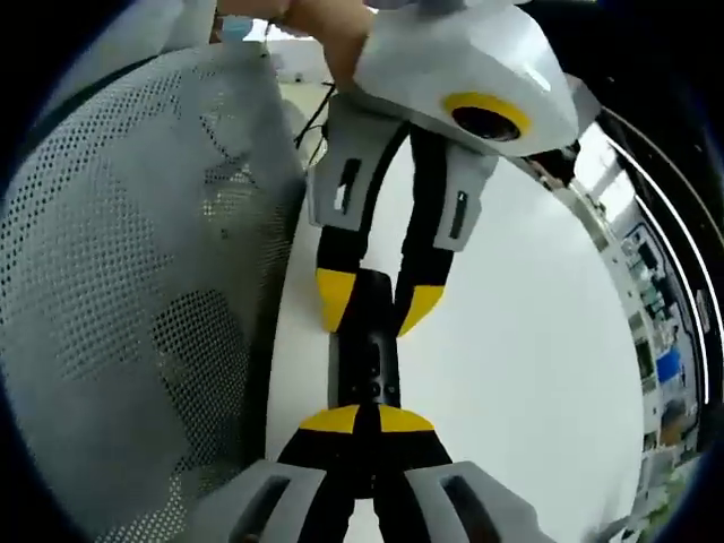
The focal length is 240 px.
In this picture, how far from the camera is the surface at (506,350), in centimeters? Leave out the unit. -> 20.4
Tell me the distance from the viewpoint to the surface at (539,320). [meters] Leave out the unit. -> 0.245
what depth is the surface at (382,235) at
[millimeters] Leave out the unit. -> 225
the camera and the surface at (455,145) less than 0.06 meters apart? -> no
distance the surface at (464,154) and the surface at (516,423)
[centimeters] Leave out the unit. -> 22.8
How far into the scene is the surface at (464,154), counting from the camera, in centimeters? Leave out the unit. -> 10.5
